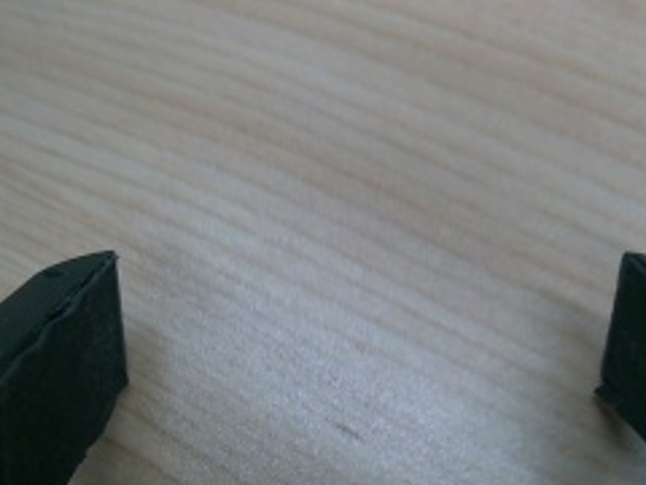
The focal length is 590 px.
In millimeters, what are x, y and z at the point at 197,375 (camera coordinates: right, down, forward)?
(-22, 24, 104)

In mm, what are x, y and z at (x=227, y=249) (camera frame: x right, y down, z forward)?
(-19, 1, 115)

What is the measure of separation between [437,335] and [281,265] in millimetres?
32

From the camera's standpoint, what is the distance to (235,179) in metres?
0.12

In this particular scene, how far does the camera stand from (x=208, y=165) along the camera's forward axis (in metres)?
0.12

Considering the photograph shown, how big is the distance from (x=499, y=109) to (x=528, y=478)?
0.246 ft

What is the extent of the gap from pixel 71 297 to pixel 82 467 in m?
0.04

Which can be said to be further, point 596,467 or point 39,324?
point 596,467

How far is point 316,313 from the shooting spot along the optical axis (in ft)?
0.36

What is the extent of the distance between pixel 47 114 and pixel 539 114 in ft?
0.35

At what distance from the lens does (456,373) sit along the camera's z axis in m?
0.10

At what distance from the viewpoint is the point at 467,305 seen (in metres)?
0.11

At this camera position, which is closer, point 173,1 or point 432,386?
point 432,386

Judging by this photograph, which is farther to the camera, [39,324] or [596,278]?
[596,278]

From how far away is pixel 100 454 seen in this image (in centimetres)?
9.9

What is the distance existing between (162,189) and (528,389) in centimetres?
8.0

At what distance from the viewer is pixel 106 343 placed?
0.08 meters

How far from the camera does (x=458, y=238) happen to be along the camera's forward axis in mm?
115

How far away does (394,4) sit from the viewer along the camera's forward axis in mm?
142

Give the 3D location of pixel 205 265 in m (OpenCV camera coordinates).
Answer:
(-0.023, 0.004, 0.113)

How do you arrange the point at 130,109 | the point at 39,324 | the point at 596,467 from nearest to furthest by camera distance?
1. the point at 39,324
2. the point at 596,467
3. the point at 130,109

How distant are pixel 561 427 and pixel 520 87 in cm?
7.3

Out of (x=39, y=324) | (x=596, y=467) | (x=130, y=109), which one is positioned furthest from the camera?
(x=130, y=109)
